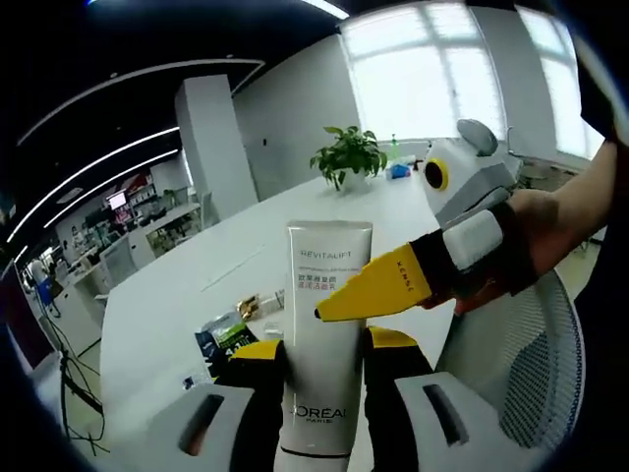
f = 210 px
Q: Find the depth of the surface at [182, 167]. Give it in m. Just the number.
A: 4.998
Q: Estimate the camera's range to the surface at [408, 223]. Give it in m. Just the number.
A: 0.613
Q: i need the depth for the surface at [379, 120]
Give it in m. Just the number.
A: 2.197
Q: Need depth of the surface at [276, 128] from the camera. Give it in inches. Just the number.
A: 125.2
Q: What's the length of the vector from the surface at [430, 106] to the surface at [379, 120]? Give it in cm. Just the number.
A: 68.1
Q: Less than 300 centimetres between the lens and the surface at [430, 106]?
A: yes
